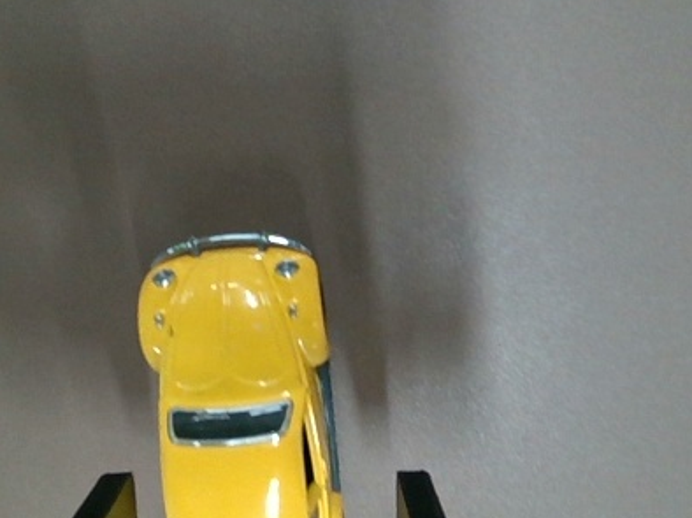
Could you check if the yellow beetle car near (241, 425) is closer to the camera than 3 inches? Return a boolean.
false

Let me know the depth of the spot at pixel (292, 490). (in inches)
6.2

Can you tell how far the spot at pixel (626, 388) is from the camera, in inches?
7.4

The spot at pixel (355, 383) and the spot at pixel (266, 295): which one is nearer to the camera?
spot at pixel (266, 295)

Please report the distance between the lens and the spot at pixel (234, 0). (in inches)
6.7

